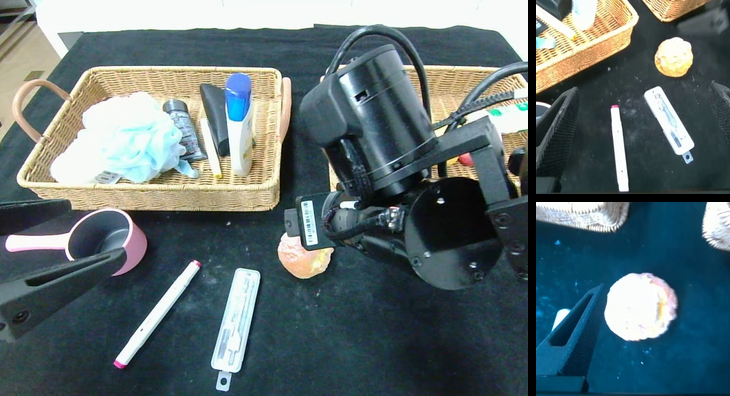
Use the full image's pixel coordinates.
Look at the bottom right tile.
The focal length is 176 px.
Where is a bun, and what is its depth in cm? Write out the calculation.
Pixel: (640, 307)
Edges: (641, 274), (641, 339)
Apparent size = 339 - 274 = 65 px
Actual size: about 6.8 cm
Depth = focal length * actual size / apparent size = 176 * 6.8 / 65 = 18.4 cm
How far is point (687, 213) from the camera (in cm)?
20.4
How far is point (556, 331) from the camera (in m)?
0.084
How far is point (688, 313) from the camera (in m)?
0.215
